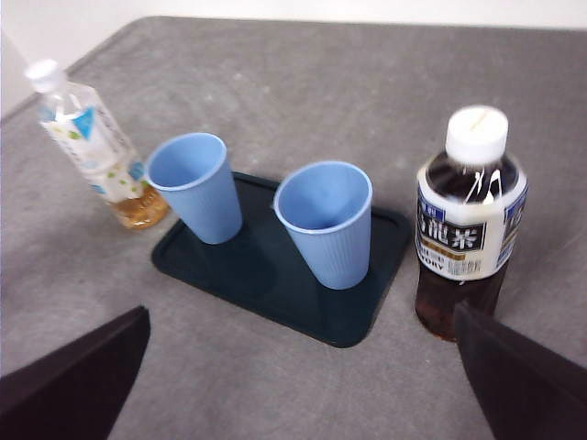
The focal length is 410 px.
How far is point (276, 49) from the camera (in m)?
0.737
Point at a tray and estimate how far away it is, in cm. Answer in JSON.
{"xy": [258, 270], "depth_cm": 43.4}
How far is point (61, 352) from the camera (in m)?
0.093
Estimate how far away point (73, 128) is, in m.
0.400
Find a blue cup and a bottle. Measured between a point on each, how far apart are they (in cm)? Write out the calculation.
Blue cup: pixel (188, 169), depth ≈ 45.3 cm
Bottle: pixel (471, 187), depth ≈ 24.2 cm
Offset across the image ≈ 22.6 cm
Depth offset = 45.3 − 24.2 = 21.1 cm
Straight-line distance = √(offset across the image² + depth offset²) = √(22.6² + 21.1²) = 30.9 cm
